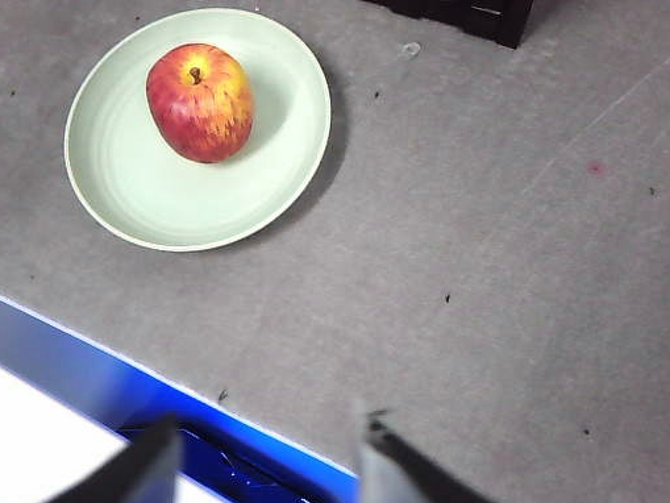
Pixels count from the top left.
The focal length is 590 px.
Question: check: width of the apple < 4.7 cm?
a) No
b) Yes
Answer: a

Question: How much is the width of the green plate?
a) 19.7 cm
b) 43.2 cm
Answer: a

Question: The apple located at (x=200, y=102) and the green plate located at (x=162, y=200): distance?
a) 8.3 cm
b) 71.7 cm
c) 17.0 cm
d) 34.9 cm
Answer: a

